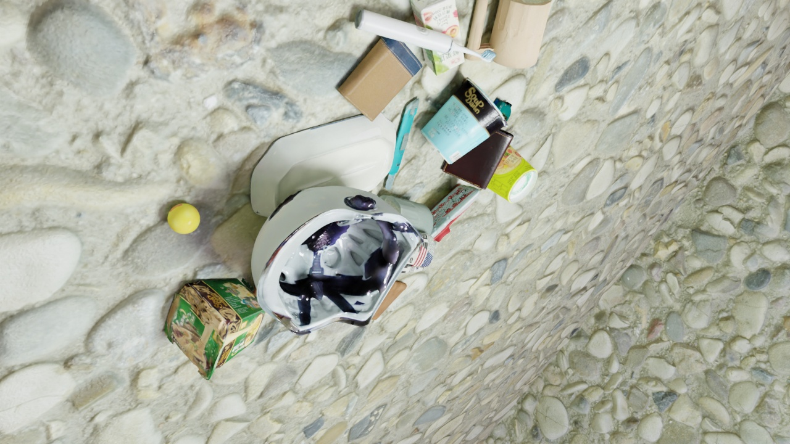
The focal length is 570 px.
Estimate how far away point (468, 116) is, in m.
0.91
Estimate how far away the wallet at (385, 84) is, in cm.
82.0
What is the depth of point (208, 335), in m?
0.83
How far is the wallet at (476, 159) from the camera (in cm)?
107.0
